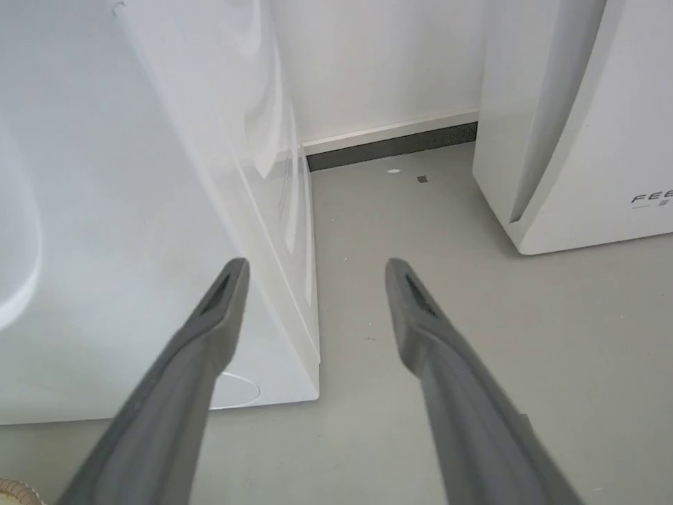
[INFO] nearer to lens (pixel (323, 441) / pixel (273, 19)): pixel (323, 441)
[INFO] pixel (289, 369) depth value (metres): 0.339
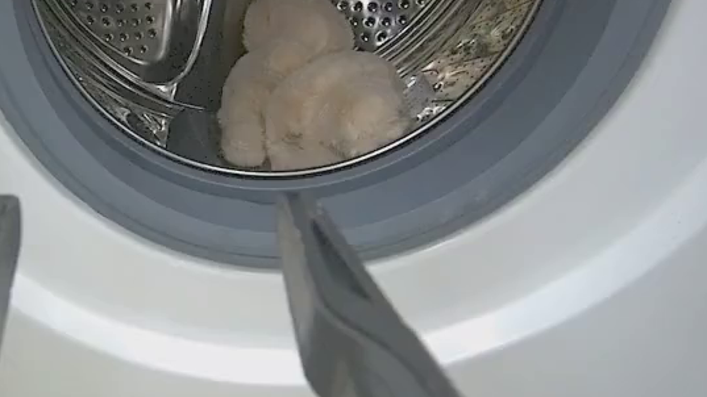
[INFO] nearer to lens (pixel (421, 115) / pixel (119, 379)): pixel (119, 379)
[INFO] pixel (165, 168) depth value (metres): 0.419
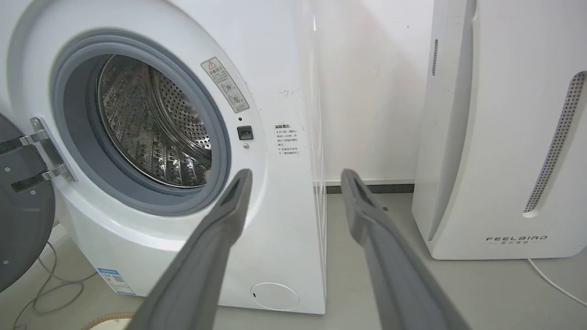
[INFO] nearer to lens (pixel (488, 22) / pixel (50, 279)): pixel (488, 22)
[INFO] pixel (119, 166) depth value (metres): 0.499
